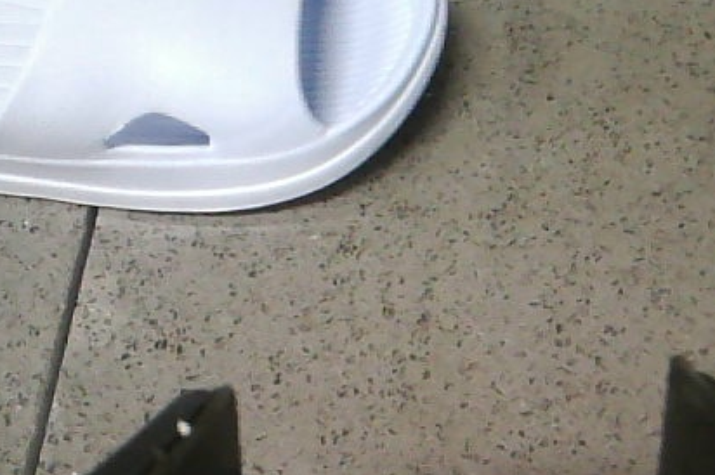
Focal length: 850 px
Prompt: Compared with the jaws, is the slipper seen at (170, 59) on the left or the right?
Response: I'm going with left.

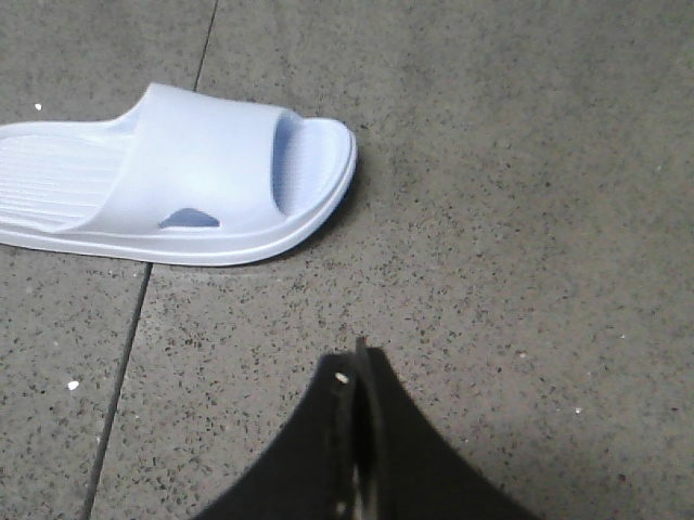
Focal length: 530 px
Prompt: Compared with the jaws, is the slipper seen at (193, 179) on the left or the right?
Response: I'm going with left.

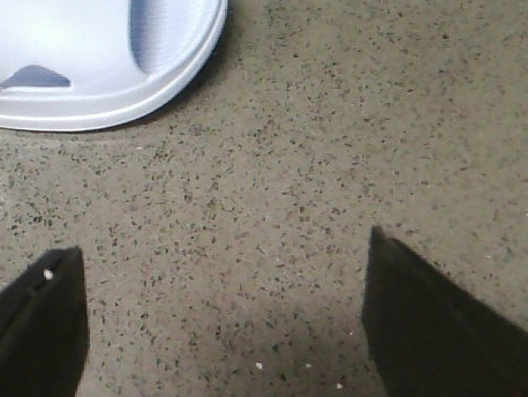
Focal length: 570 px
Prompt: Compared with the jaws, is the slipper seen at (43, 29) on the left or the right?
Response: I'm going with left.

